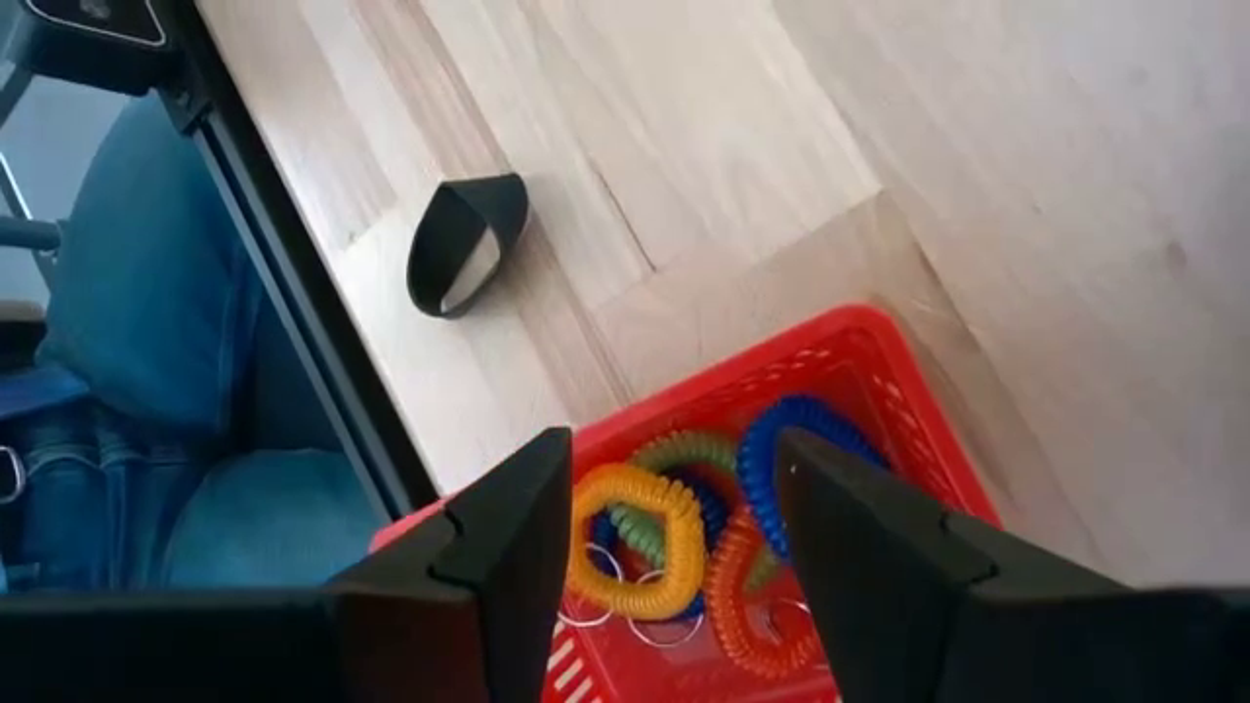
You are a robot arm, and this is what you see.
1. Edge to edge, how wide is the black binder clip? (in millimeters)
~31 millimeters
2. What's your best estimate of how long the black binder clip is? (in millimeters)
~51 millimeters
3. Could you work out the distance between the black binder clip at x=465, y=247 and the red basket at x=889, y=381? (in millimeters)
~149 millimeters
